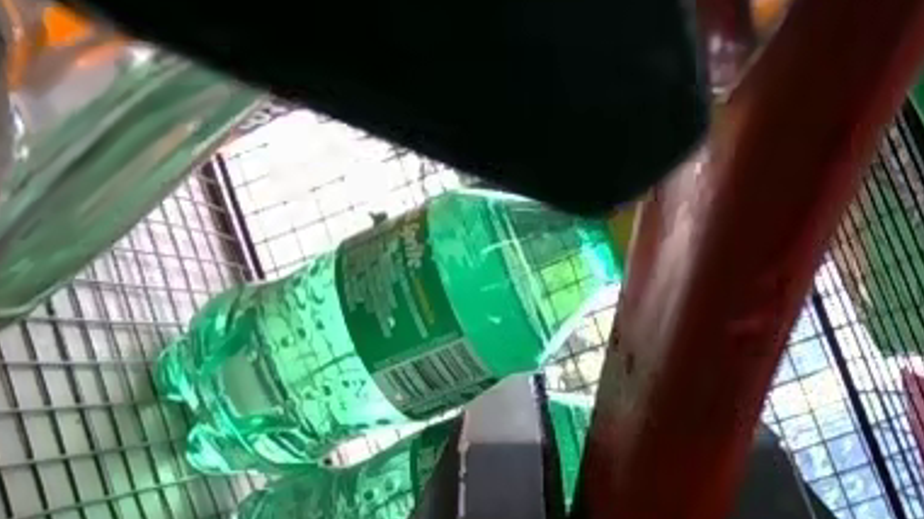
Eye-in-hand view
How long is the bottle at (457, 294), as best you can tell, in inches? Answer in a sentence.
Along its longest axis, the bottle at (457, 294) measures 5.3 in.

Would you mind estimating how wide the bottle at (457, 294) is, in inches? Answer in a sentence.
The estimated width of the bottle at (457, 294) is 2.2 in.

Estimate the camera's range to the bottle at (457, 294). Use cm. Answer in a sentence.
From the viewpoint of this photo, the bottle at (457, 294) is 26.0 cm away.

